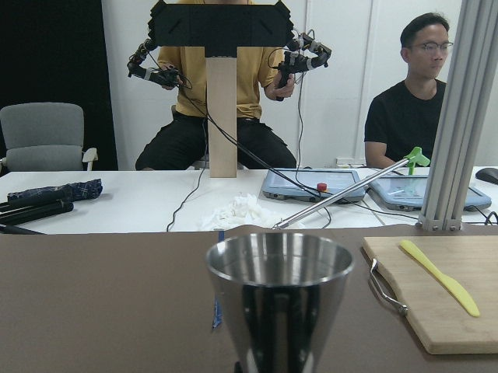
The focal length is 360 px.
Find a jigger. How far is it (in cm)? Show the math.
Location: (285, 322)
Endpoints: (219, 302), (339, 302)
Span in pixels = 339 − 219 = 120 px
Physical span ≈ 8.0 cm
Depth = focal length × physical span ÷ span in pixels = 360 × 8.0 ÷ 120 = 24.0 cm
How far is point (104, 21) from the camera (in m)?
2.19
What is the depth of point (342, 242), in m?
0.62
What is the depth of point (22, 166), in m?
2.08
